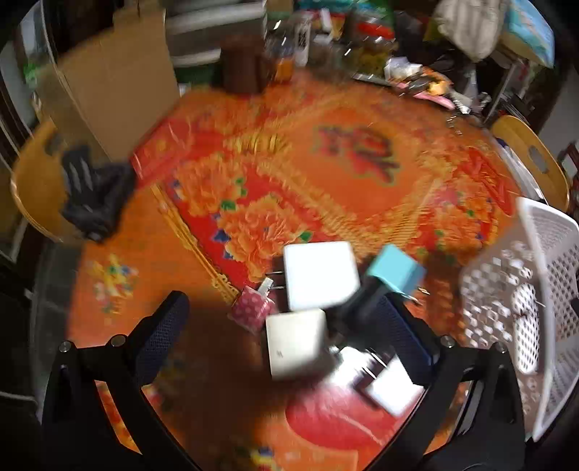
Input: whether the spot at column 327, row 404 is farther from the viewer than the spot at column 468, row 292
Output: No.
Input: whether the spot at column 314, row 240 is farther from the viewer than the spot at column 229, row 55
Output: No.
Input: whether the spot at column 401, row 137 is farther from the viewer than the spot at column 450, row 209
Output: Yes.
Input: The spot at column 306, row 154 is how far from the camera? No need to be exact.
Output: It's roughly 288 millimetres from the lens.
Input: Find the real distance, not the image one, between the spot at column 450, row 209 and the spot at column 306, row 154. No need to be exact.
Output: approx 222 millimetres
